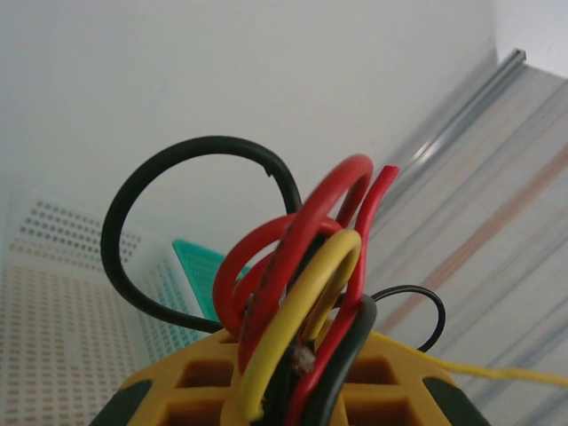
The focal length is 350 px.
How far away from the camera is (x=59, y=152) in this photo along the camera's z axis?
54.9cm

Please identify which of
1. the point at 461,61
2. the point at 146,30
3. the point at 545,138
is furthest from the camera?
the point at 461,61

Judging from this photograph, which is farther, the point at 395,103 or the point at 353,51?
the point at 395,103

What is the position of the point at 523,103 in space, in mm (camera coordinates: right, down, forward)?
(600, -265, 846)

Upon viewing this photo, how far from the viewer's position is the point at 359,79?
756 mm

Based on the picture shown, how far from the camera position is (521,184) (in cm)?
78.5

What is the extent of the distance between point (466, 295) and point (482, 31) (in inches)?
25.55

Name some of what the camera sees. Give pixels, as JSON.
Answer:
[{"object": "cables", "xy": [306, 257]}]

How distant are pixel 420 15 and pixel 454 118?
299 millimetres

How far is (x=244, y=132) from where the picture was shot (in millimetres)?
690

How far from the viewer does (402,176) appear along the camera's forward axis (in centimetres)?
94.2

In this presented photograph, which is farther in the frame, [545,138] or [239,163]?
[545,138]

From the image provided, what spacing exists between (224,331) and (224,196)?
27.13 inches

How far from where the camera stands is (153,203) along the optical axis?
689mm

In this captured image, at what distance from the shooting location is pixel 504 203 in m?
0.79

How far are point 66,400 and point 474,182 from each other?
2.938 ft

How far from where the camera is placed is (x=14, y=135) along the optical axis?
1.663ft

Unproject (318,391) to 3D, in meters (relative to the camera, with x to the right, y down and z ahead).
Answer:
(0.005, 0.026, 0.050)
